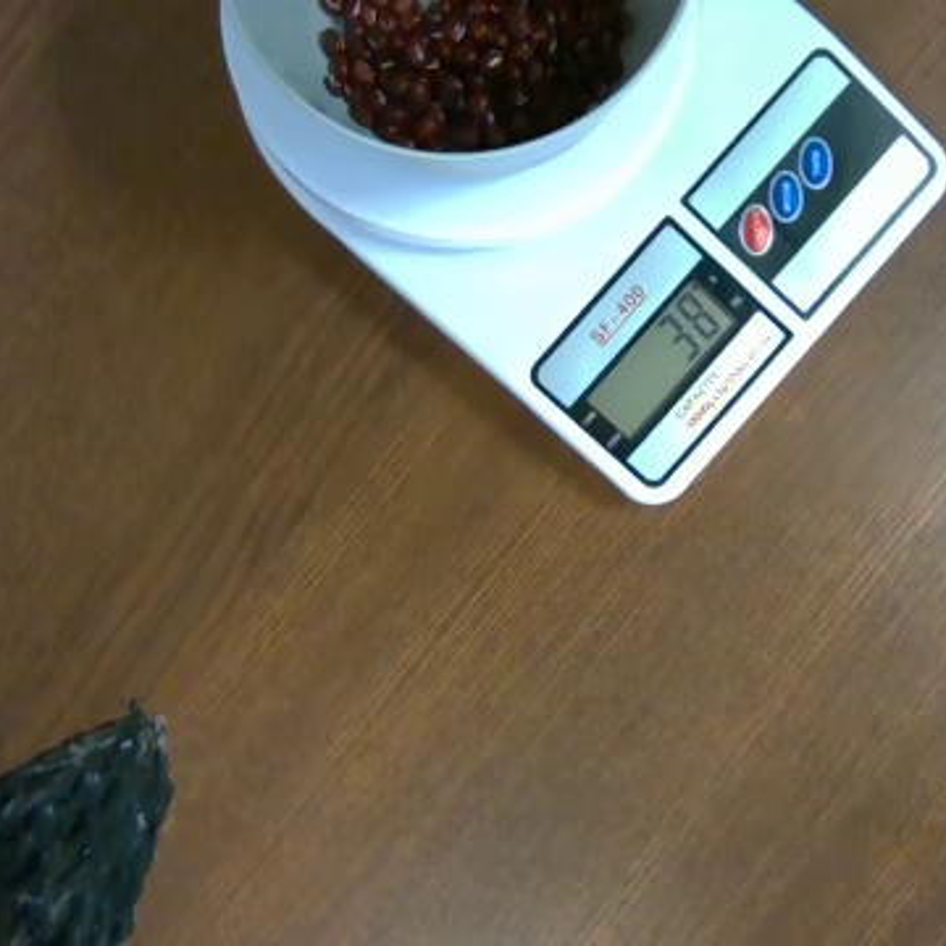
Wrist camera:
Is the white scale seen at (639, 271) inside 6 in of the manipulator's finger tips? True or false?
False.
